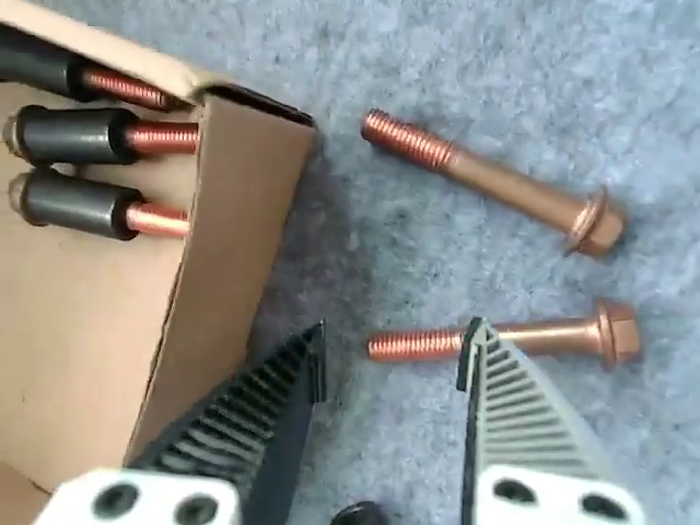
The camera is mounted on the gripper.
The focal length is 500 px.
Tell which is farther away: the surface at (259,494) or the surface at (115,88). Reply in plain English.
It would be the surface at (115,88).

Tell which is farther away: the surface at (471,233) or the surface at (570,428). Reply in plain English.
It would be the surface at (471,233).

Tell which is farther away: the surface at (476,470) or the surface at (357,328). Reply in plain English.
It would be the surface at (357,328).

